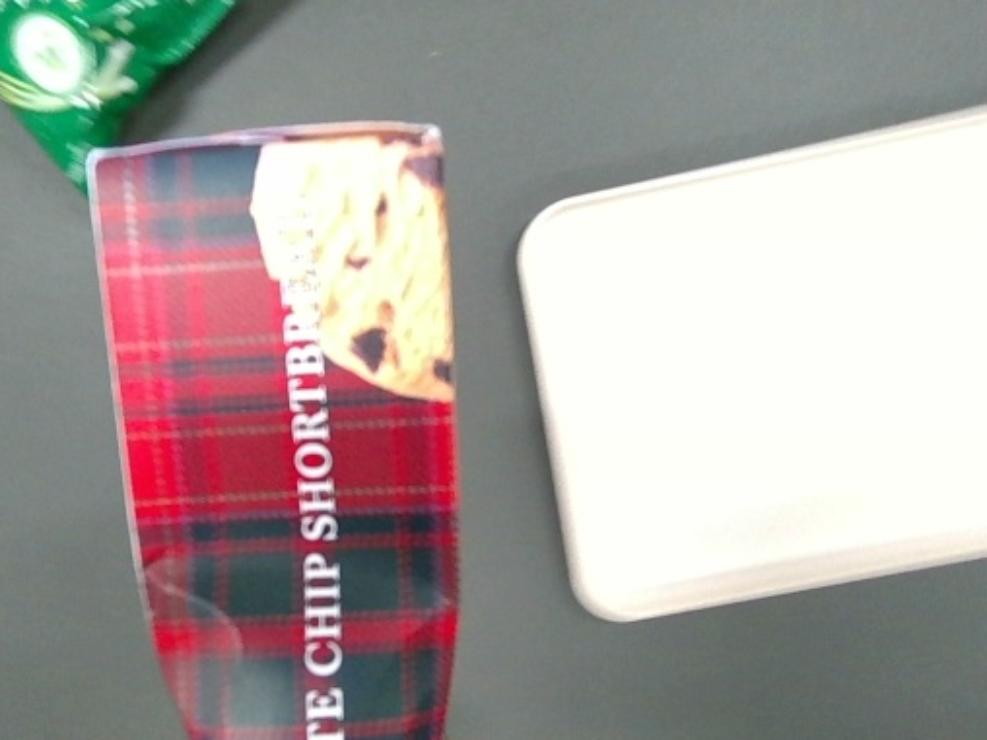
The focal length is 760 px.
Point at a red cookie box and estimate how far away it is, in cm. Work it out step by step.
Location: (302, 564)
Edge pixels: (132, 532), (457, 510)
Span in pixels = √((457 − 132)² + (532 − 510)²) = 326 px
Physical span ≈ 3.5 cm
Depth = focal length × physical span ÷ span in pixels = 760 × 3.5 ÷ 326 = 8.2 cm
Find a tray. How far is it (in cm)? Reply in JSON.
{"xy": [787, 370], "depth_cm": 46.8}
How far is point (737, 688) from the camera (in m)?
0.50
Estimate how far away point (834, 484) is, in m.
0.48
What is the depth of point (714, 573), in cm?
48.8
